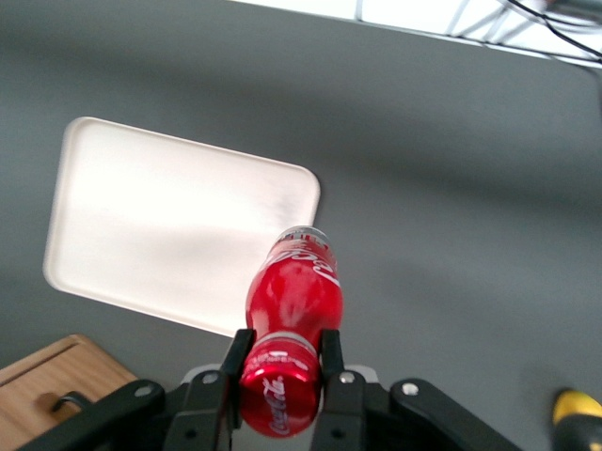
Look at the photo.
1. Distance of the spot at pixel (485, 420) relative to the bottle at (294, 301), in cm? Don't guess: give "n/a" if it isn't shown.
51.6 centimeters
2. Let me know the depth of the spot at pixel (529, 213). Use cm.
49.3 centimeters
